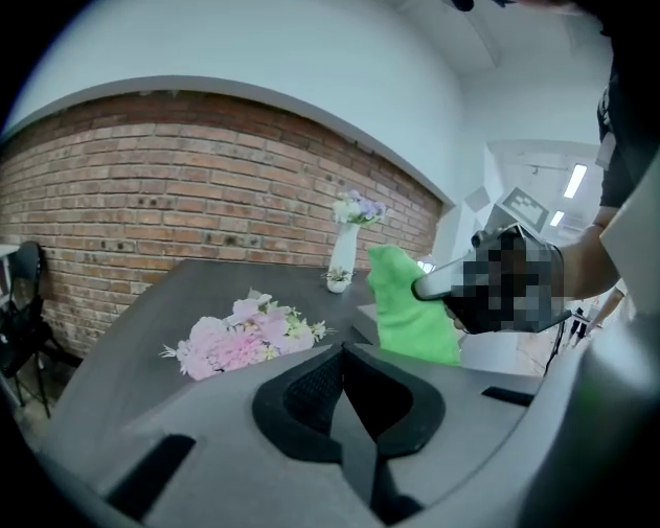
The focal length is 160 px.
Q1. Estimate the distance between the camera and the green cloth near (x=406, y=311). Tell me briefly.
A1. 0.152 metres or so.

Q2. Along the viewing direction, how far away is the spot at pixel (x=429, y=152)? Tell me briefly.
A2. 0.786 metres, roughly.

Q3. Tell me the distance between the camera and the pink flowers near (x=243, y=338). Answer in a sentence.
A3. I'd say 0.159 metres.

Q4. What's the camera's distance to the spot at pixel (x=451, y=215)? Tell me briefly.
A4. Around 1.138 metres.

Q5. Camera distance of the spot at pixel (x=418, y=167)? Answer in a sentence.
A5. I'd say 0.773 metres.

